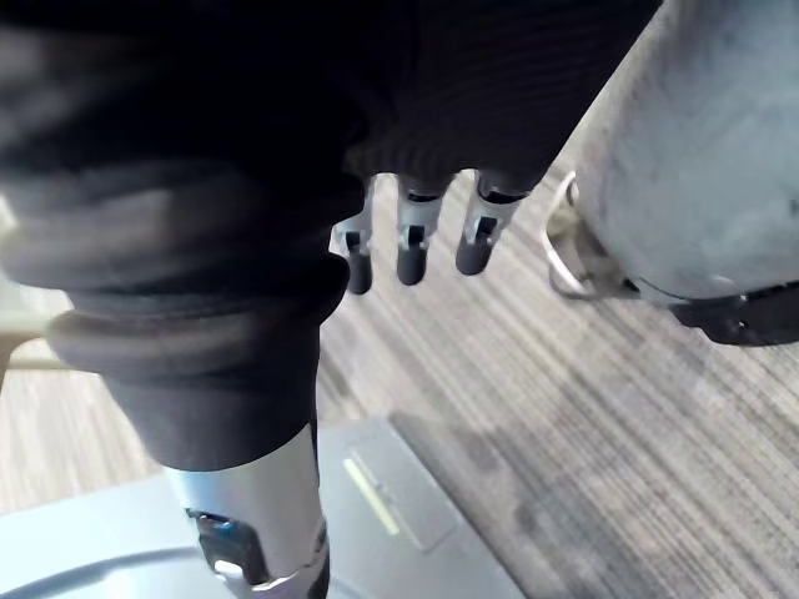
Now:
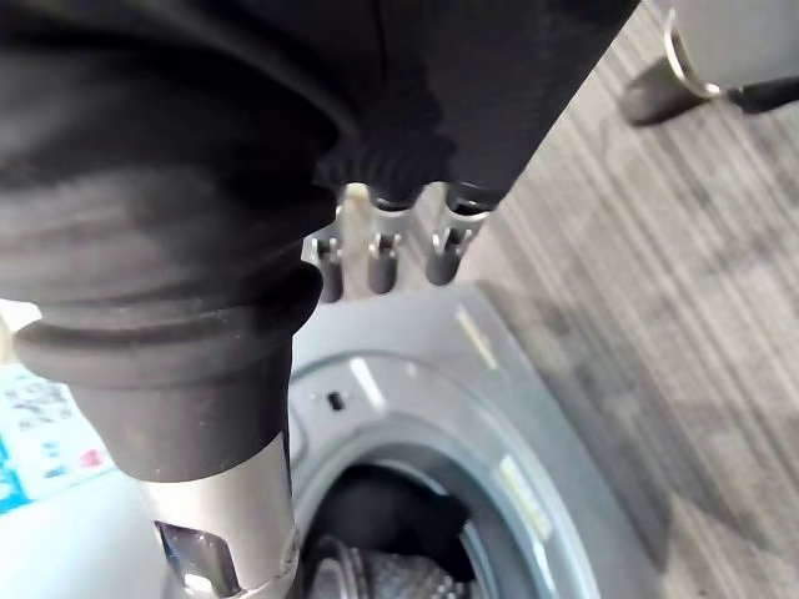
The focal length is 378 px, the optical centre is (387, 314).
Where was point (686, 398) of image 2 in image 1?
[655, 546]
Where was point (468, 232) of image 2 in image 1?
moved
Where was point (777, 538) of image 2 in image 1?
out of view
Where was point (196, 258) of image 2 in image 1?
on the gripper
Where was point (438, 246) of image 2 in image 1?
moved
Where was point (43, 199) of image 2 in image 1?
on the gripper
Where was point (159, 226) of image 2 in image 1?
on the gripper
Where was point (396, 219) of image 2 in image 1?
moved
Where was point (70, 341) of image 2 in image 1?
on the gripper
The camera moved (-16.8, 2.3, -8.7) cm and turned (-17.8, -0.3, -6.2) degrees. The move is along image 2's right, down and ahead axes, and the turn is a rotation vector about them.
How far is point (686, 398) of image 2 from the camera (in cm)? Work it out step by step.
In image 1: (655, 546)
Lens distortion: small
Corrected for the turn = (655, 546) rotated by (17.8, 0.3, 6.2) degrees = (605, 430)
Disparity in x = 605 - 686 = -81 px
Pixels from centre = 605 - 387 = 218 px
Depth = (focal length * move right - pixels from centre * move ahead) / disparity = (378 * (-16.8) - 218 * (-8.7)) / (-81) = (-6350.4 - (-1896.6)) / (-81) = -4453.8 / (-81) = 55.0 cm
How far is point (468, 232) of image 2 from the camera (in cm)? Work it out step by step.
In image 1: it moved, so can't triangulate
Depth: about 15.8 cm
